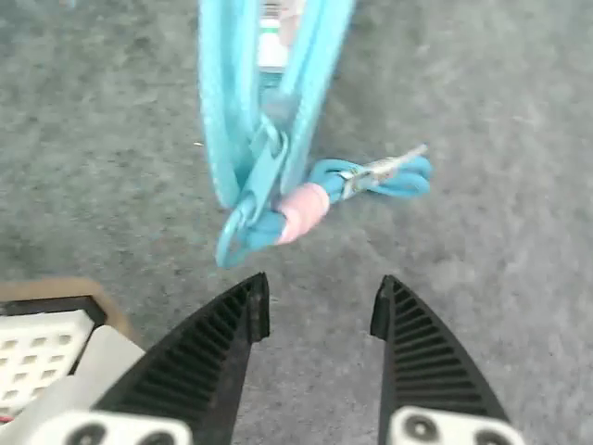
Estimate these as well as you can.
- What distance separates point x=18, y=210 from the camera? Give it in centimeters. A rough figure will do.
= 18
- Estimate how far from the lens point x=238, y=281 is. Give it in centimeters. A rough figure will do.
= 21
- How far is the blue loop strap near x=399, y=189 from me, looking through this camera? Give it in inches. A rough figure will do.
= 9
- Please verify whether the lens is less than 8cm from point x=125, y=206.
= No.
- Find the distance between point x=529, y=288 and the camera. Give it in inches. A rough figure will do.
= 10
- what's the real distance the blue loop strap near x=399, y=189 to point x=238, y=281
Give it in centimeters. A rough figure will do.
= 10
